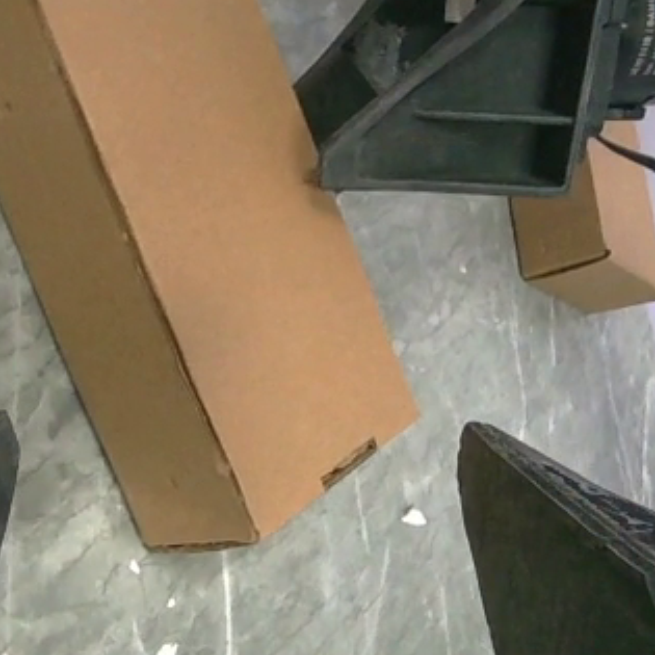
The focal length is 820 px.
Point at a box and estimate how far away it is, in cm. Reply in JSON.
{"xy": [117, 71], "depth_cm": 21.7}
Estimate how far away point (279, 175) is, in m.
0.255
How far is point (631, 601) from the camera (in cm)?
8.5
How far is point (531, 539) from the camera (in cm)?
11.4
